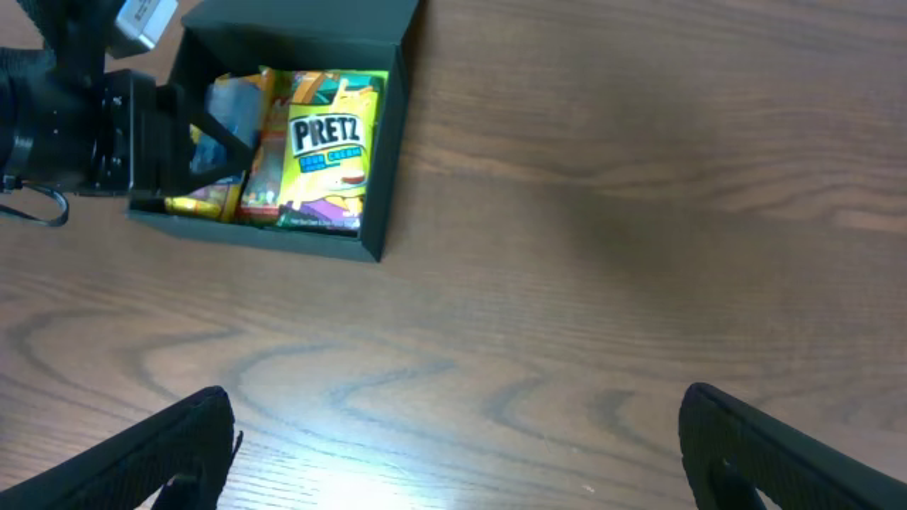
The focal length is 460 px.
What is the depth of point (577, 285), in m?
0.42
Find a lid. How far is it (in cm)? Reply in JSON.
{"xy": [363, 23], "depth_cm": 41.1}
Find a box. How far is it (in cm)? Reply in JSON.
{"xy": [281, 34], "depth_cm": 40.4}
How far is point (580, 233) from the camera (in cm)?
43.7
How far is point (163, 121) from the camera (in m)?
0.26
